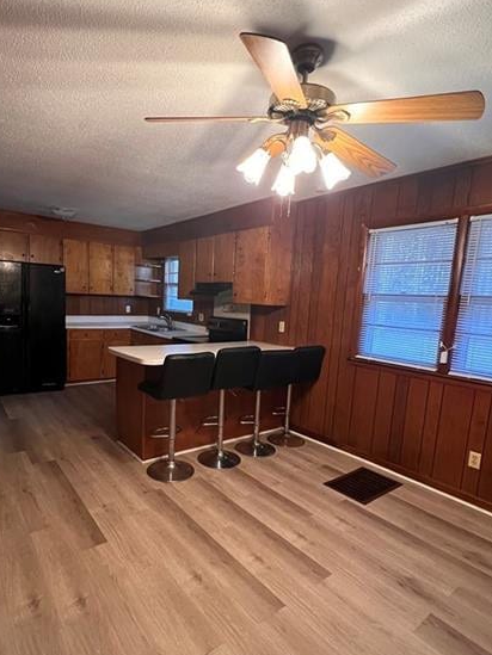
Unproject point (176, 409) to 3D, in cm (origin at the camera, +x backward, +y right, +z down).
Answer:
(-312, -62, 72)

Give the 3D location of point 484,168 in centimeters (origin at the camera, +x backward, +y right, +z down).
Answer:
(-284, 165, -110)

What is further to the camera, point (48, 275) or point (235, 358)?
point (48, 275)

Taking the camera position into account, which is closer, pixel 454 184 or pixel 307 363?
pixel 454 184

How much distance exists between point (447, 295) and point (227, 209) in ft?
8.96

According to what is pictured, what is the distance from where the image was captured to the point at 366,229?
3.49 meters

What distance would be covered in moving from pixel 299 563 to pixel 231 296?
3.06 m

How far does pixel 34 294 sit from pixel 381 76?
4.72 metres

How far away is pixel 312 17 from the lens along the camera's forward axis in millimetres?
1451

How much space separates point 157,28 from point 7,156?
206 centimetres

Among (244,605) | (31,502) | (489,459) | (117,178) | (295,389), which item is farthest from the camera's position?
(295,389)

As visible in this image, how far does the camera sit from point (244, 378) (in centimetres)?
310

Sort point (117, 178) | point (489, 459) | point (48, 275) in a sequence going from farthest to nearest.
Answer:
point (48, 275)
point (117, 178)
point (489, 459)

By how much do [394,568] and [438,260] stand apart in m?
2.22

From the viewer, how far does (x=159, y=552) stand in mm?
1997

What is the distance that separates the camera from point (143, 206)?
4497mm

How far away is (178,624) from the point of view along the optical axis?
1.56m

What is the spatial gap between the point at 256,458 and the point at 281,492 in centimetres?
58

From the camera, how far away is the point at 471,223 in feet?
9.51

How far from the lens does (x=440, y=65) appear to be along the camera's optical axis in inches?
69.7

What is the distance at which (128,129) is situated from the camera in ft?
7.80

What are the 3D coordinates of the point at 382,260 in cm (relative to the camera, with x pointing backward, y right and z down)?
(-342, 117, -57)

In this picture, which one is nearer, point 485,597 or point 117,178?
point 485,597
